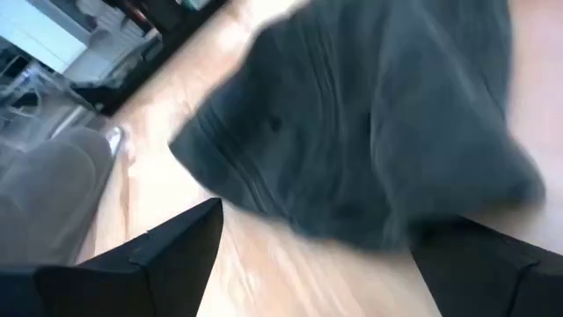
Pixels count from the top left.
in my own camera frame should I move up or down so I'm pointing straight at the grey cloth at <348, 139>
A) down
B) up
B)
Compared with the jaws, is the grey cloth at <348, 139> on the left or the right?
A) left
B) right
B)
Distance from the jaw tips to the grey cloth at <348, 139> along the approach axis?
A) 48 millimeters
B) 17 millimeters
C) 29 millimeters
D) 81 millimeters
C)
